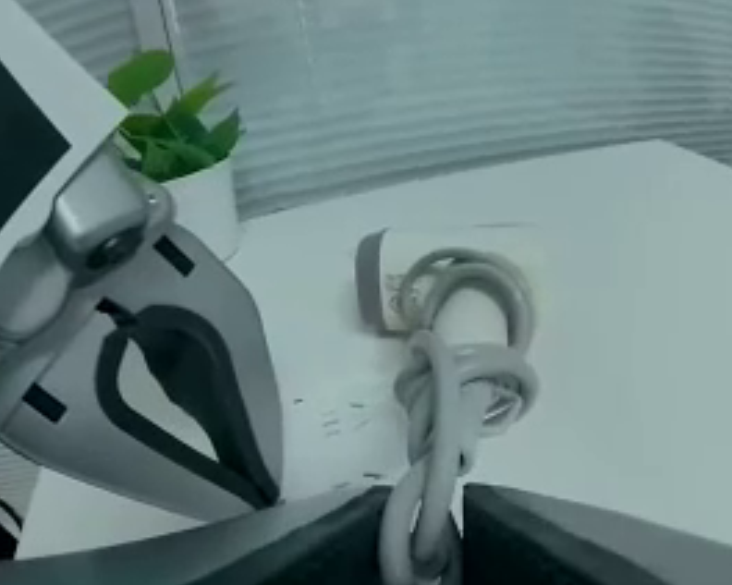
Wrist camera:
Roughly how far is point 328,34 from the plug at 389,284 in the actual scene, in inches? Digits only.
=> 14.7
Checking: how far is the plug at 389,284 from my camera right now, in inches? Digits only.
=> 10.6
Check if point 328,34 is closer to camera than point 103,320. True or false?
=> False.
